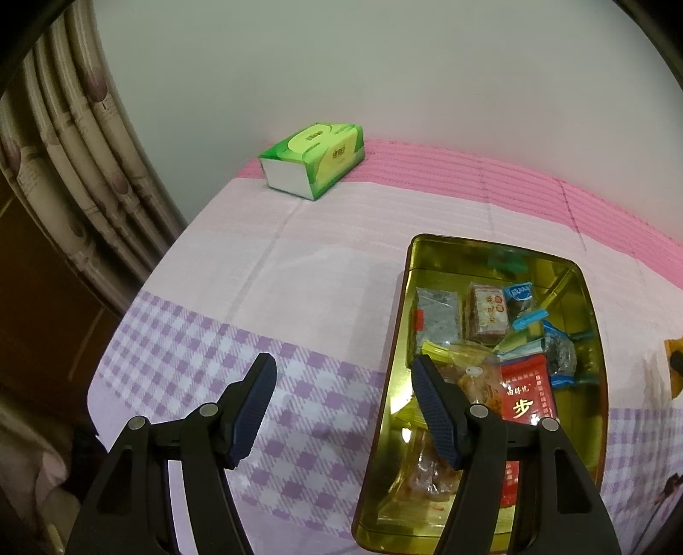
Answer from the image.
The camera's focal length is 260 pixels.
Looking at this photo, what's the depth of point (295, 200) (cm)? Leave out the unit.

33.7

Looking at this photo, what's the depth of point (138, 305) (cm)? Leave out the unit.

26.6

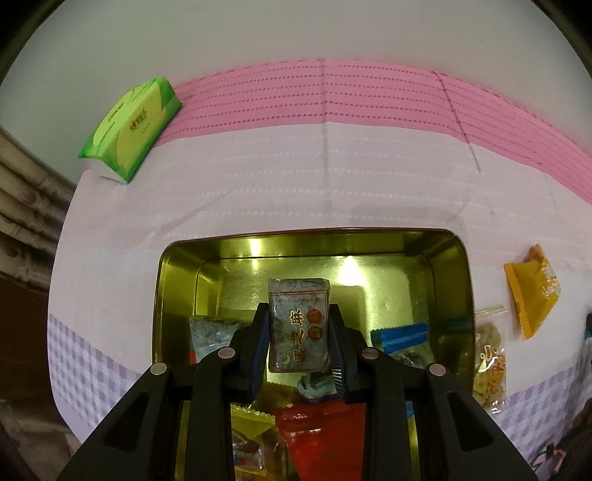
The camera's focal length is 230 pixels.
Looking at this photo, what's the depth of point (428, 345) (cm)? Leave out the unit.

11.7

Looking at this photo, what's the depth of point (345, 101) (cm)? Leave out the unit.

19.4

